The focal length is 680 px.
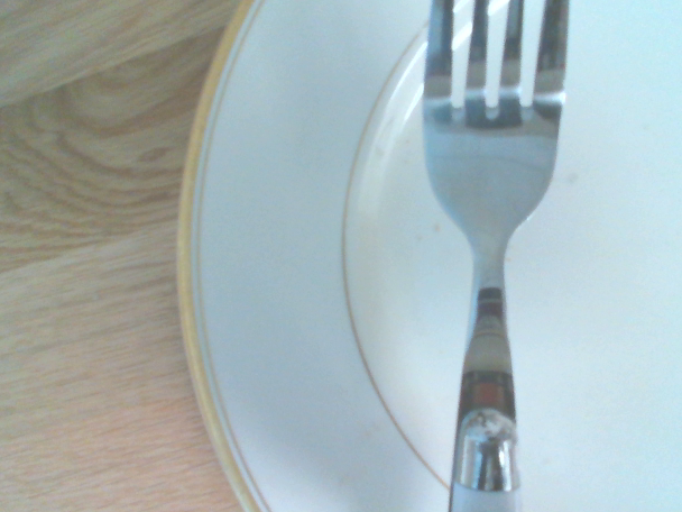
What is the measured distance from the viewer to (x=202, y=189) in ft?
0.59

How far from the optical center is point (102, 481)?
0.21m

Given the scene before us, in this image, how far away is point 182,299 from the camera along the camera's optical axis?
0.18 metres

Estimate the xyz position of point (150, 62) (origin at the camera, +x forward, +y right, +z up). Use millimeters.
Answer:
(209, -58, 59)

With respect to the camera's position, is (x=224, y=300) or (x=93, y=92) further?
(x=93, y=92)

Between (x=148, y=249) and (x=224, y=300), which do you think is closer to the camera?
(x=224, y=300)

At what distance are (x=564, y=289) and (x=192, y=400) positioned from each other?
0.11m

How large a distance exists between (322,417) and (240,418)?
0.02m

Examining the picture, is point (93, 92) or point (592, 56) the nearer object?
point (592, 56)

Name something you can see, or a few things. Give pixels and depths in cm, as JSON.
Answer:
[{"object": "plate", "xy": [272, 322], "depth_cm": 17.9}]

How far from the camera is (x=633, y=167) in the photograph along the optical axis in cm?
17.8

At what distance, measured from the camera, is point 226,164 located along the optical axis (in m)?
0.18

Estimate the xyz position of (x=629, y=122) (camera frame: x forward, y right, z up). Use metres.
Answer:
(0.178, 0.075, 0.035)

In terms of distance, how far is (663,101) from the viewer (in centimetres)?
17.6

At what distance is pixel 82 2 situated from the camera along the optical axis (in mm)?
213

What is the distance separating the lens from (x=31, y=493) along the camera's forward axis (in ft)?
0.71

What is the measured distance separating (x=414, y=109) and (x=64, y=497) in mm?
159

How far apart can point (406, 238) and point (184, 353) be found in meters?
0.08
